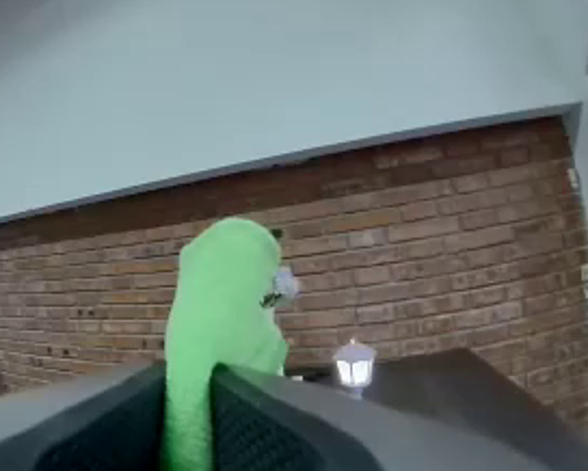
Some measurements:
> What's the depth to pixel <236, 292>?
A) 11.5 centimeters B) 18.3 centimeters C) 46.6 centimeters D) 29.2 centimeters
A
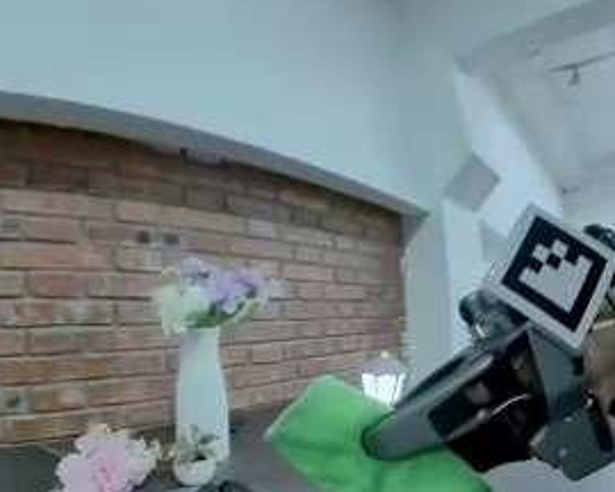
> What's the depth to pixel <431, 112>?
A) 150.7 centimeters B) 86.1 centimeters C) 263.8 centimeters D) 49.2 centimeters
A
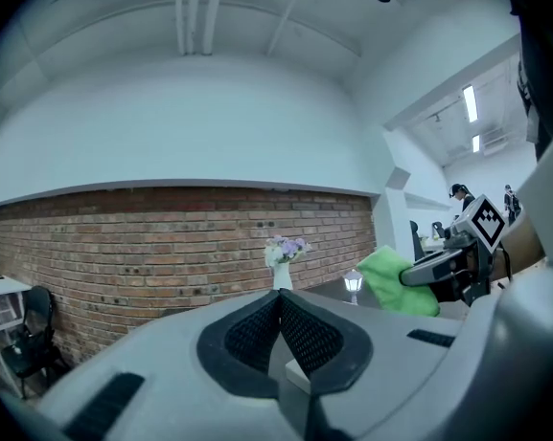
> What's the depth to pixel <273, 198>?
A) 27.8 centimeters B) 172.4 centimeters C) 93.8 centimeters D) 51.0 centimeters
C
